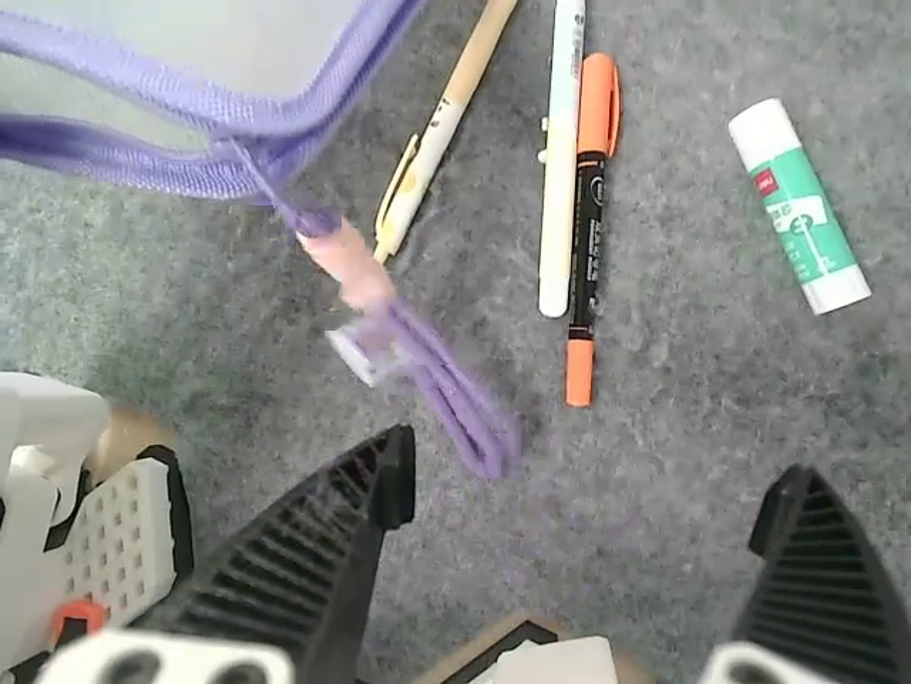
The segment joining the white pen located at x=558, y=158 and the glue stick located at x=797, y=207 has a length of 3.6 inches.
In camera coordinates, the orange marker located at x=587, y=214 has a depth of 10.1 inches.
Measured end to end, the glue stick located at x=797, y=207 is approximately 3.3 inches.
